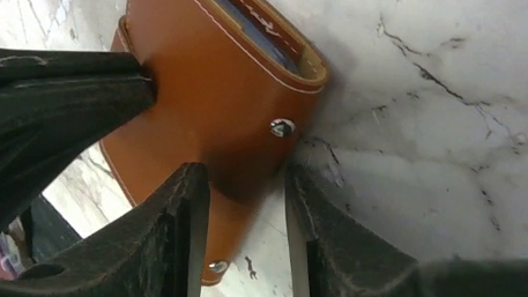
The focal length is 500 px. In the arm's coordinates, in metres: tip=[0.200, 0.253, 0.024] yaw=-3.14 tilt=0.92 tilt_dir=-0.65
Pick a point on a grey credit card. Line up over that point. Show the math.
Grey credit card: pixel (268, 46)
Going straight down, the gripper lands at: (245, 174)
Offset right in the picture ≈ 0.004 m
Offset up in the picture ≈ 0.038 m
Picture right, in the arm's axes = (cos(yaw), sin(yaw)) = (cos(-3.14), sin(-3.14)) = (-1.000, -0.002)
Picture up, in the arm's axes = (-sin(yaw), cos(yaw)) = (0.002, -1.000)
Move = offset right · picture right + offset up · picture up = 0.004 · (-1.000, -0.002) + 0.038 · (0.002, -1.000) = (-0.004, -0.038) m
Goal = tip + move = (0.200, 0.253) + (-0.004, -0.038) = (0.196, 0.215) m
Distance to move = √((-0.004)² + (-0.038)²) = 0.038 m
Lined up already (within 0.02 m)? 0.038 ≥ 0.02, so no
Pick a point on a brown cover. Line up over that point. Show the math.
Brown cover: pixel (228, 89)
Going straight down, the gripper lands at: (245, 174)
Offset right in the picture ≈ 0.001 m
Offset up in the picture ≈ 0.028 m
Picture right, in the arm's axes = (cos(yaw), sin(yaw)) = (cos(-3.14), sin(-3.14)) = (-1.000, -0.002)
Picture up, in the arm's axes = (-sin(yaw), cos(yaw)) = (0.002, -1.000)
Move = offset right · picture right + offset up · picture up = 0.001 · (-1.000, -0.002) + 0.028 · (0.002, -1.000) = (-0.001, -0.028) m
Goal = tip + move = (0.200, 0.253) + (-0.001, -0.028) = (0.199, 0.225) m
Distance to move = √((-0.001)² + (-0.028)²) = 0.028 m
Lined up already (within 0.02 m)? 0.028 ≥ 0.02, so no
